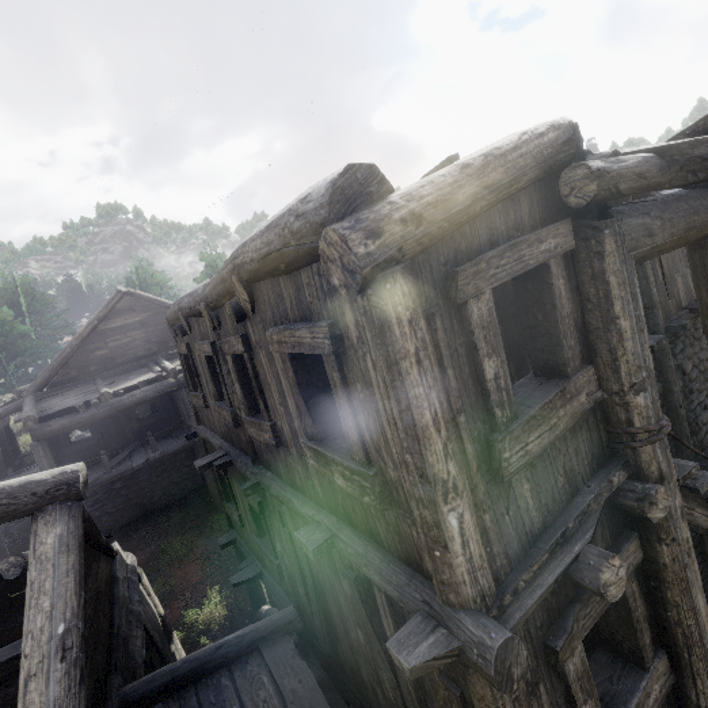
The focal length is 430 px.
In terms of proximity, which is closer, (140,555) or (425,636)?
(425,636)

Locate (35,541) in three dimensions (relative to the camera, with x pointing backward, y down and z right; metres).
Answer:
(-4.78, 1.98, -3.35)

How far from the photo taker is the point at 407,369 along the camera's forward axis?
2664mm

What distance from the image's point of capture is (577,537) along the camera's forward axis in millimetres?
3249

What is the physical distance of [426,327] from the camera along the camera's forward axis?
2.76 m

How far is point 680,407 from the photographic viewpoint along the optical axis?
8.03 m

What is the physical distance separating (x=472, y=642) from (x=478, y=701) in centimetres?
71

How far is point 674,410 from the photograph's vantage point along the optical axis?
315 inches

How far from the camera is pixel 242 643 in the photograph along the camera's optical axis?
609cm

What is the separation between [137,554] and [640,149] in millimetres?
18212

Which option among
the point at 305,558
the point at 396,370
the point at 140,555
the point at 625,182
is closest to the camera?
the point at 396,370

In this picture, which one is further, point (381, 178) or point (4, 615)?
point (4, 615)

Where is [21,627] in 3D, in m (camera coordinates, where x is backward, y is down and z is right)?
(-8.71, 5.23, -6.36)

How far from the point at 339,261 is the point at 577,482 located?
271cm

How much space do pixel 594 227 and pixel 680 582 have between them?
3273 millimetres

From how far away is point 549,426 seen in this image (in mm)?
3267

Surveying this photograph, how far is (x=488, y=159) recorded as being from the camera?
3.01 metres

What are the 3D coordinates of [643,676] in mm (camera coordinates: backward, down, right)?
(-3805, 2881, 2597)

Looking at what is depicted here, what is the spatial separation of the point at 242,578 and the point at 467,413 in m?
7.91

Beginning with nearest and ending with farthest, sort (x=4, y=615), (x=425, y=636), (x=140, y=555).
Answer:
(x=425, y=636) → (x=4, y=615) → (x=140, y=555)

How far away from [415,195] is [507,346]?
12.5 feet

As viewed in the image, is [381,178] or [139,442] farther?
[139,442]

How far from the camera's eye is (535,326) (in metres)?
3.59
